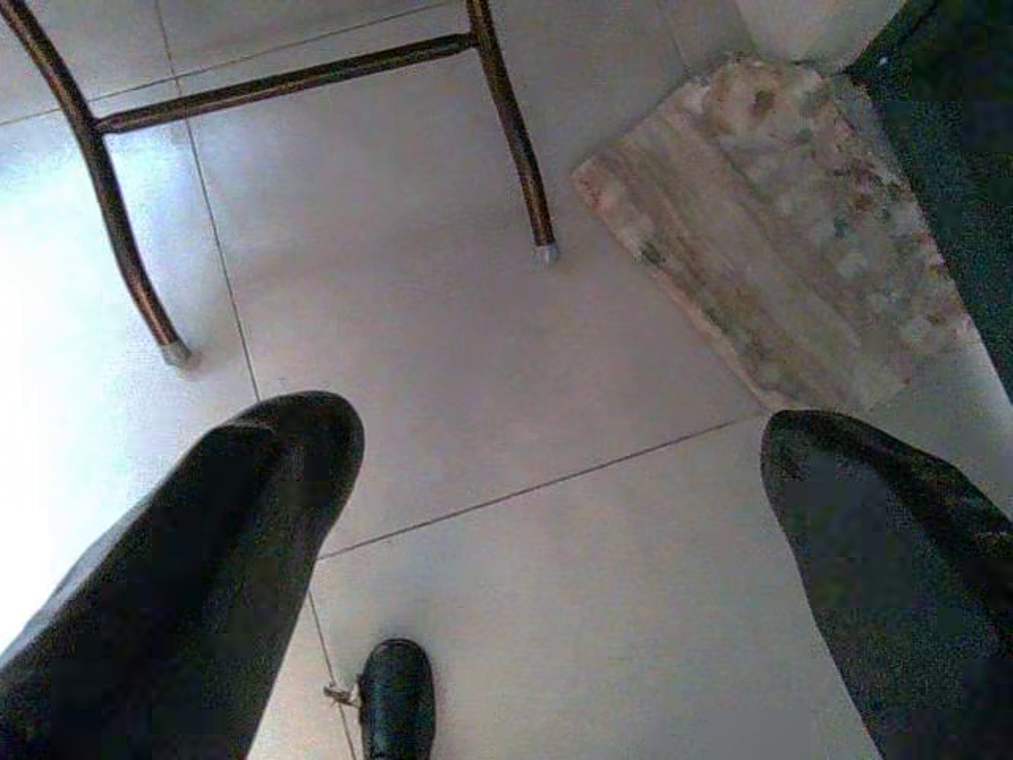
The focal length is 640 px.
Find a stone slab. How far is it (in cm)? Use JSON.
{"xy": [777, 271], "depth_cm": 67.6}
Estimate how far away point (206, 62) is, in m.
0.68
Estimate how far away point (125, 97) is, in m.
0.68
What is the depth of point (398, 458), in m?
0.63
